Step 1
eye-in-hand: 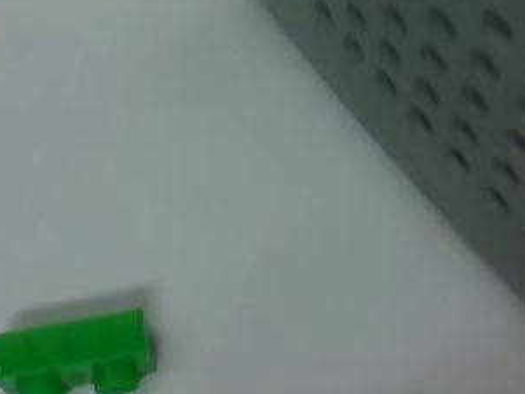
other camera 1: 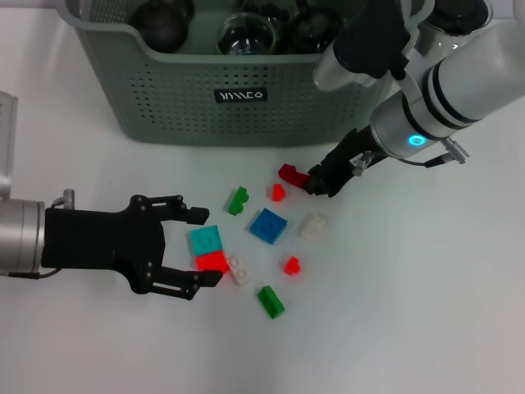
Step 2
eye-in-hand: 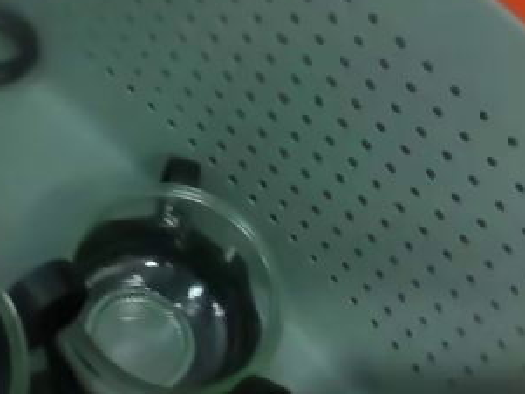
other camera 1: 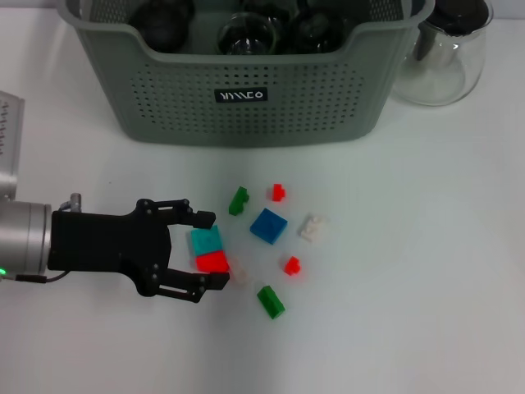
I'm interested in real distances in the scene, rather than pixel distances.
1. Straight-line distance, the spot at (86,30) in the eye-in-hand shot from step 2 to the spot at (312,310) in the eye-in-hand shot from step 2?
roughly 13.3 centimeters
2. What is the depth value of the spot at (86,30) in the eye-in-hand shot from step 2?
roughly 38.1 centimeters
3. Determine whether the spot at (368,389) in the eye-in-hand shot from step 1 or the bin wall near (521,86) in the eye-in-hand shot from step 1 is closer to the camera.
the bin wall near (521,86) in the eye-in-hand shot from step 1
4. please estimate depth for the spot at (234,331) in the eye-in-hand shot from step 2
roughly 37.1 centimeters
